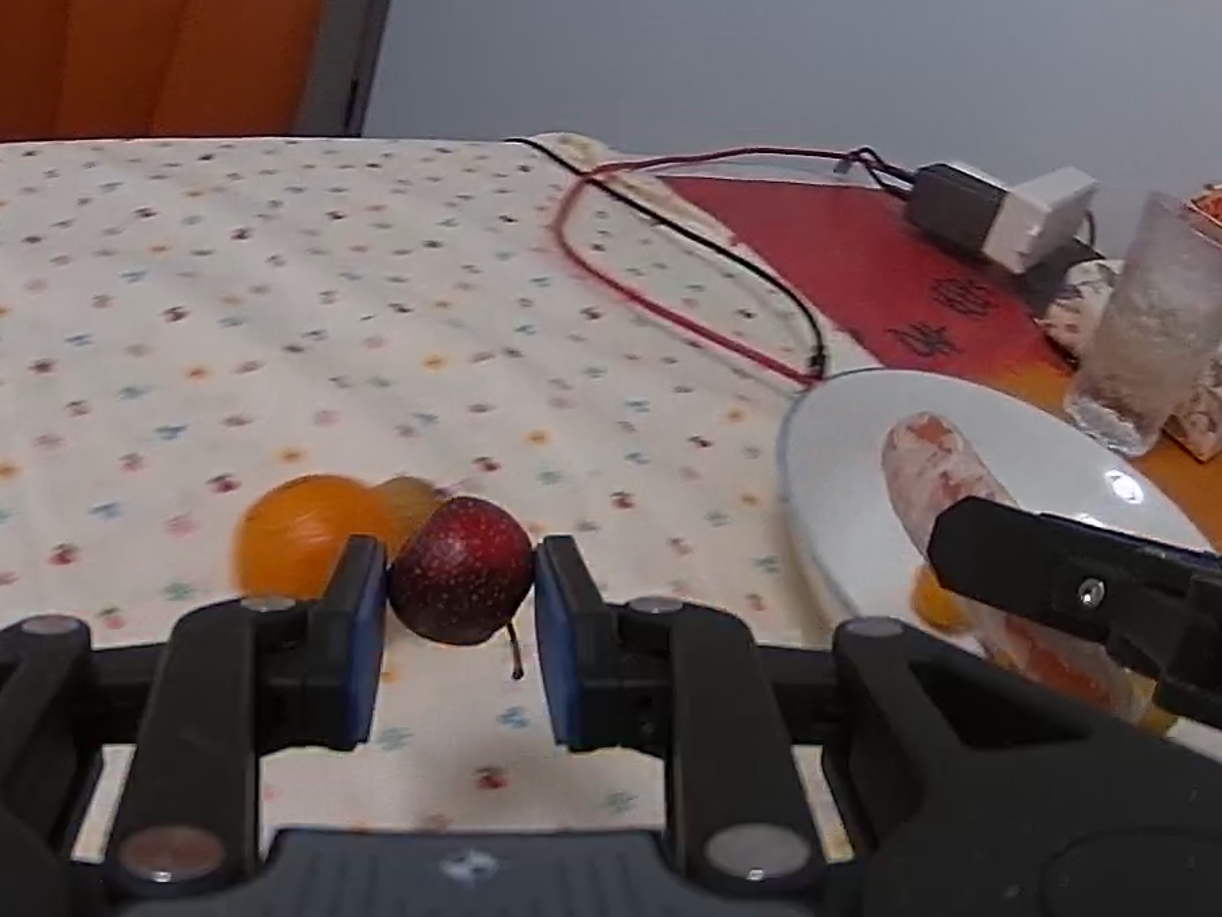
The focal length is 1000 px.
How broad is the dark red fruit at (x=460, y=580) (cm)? 1.9 centimetres.
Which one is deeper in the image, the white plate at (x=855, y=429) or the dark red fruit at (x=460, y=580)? The white plate.
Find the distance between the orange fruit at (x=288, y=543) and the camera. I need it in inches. 9.2 inches.
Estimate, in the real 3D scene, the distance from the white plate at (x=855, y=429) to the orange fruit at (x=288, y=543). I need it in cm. 21.9 centimetres.
